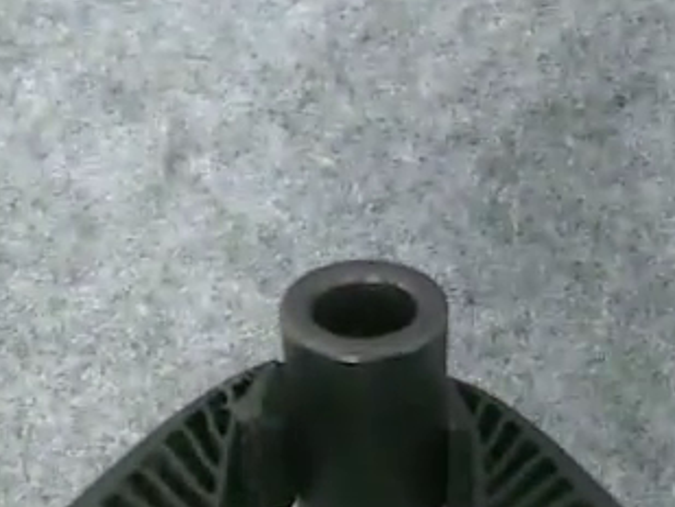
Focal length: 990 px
1. Find which of the spot at pixel (57, 40) and the spot at pixel (566, 182) lies farther from the camera.
A. the spot at pixel (57, 40)
B. the spot at pixel (566, 182)
A
2. Camera distance of the spot at pixel (42, 258)?
A. 45 centimeters
B. 25 centimeters
B
3. From the viewpoint of this shot, is the spot at pixel (119, 418) under 10 centimeters away?
A. No
B. Yes
A
4. Depth reading at the spot at pixel (221, 274)?
A. 24 centimeters
B. 16 centimeters
C. 36 centimeters
A
5. How far away does the spot at pixel (542, 387) sit from the point where this was shot?
A. 11 centimeters
B. 21 centimeters
B
